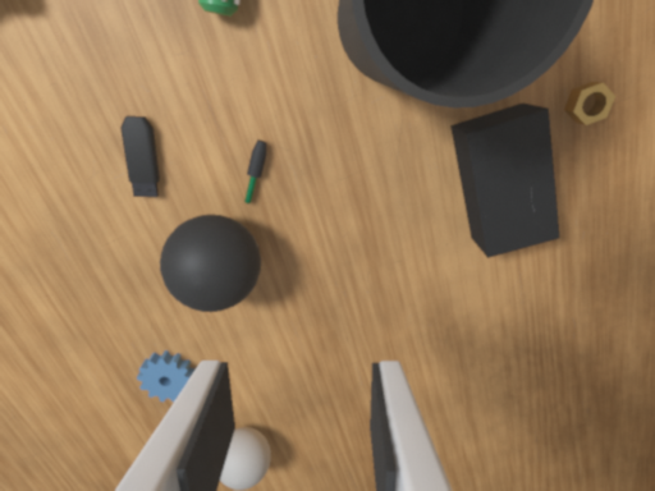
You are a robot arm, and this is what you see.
Depth of the spot at pixel column 486, row 205 from the viewer in cm? Round it. 22 cm
What's the distance from my viewpoint to the ball @ column 210, row 262 in cm? Round it. 21 cm
Which is closer: the box @ column 508, row 178, the gear @ column 165, row 375? the box
What is the true 3D distance from the spot at pixel column 564, row 449 to the box @ column 508, row 178 in cm? Round it. 27 cm
is the spot at pixel column 56, row 436 nearer to camera compared to the nut @ column 599, row 106
(Y/N) N
